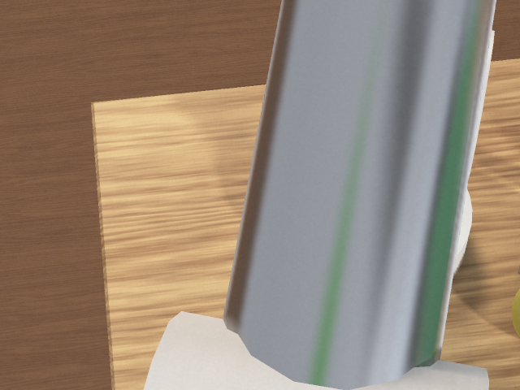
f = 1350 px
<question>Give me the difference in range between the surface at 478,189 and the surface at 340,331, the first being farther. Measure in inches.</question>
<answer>About 18.2 in further away.</answer>
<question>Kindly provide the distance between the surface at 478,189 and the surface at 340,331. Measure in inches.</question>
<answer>approx 18.8 in</answer>
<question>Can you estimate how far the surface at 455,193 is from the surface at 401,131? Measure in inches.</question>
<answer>Close to 1.0 in.</answer>
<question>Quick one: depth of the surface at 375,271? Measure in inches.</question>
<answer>13.5 in.</answer>
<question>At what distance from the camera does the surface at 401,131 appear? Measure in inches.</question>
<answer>The surface at 401,131 sits about 13.7 in away.</answer>
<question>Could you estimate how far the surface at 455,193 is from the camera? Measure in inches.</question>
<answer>About 14.2 in from the camera.</answer>
